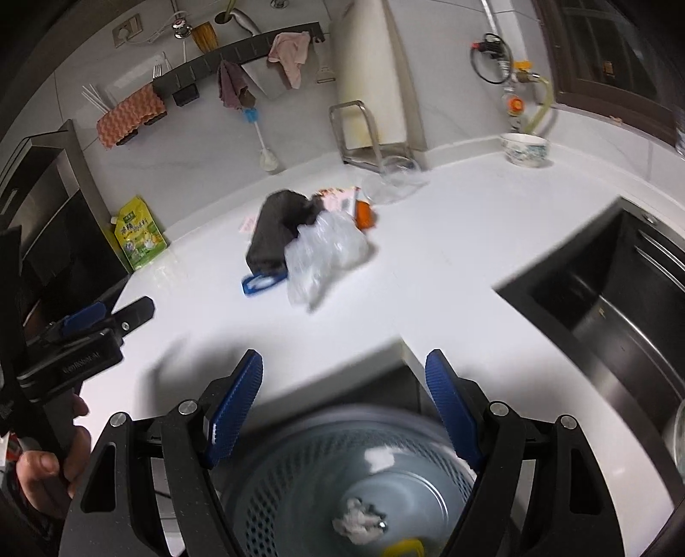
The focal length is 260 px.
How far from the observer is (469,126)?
1.510ft

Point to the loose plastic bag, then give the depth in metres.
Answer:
(326, 253), 0.263 metres

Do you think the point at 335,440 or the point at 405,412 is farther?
the point at 335,440

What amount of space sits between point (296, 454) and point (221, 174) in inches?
25.33

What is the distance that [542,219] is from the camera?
26.6 cm

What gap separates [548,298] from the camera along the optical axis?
0.598ft

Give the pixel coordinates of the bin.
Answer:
(300,493)

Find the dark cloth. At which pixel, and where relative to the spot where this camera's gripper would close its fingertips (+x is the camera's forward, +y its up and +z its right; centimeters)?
[274, 232], offset (15.5, 10.4, -7.9)

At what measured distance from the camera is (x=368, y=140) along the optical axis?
48.7cm

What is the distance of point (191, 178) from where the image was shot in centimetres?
55.2

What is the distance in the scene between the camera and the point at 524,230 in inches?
10.23

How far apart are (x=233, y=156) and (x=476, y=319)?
0.652 metres

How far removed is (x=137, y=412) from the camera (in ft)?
0.656

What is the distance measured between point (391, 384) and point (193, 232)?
2.036ft

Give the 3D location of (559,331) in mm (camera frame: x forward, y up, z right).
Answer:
(156, -31, 171)

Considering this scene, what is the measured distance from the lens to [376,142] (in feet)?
1.506

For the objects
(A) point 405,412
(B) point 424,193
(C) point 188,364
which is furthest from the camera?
(B) point 424,193

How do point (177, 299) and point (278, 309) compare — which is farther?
point (177, 299)

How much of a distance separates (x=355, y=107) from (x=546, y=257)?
47.6 cm

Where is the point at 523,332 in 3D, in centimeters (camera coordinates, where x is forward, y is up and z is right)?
(16.9, -3.1, 14.0)
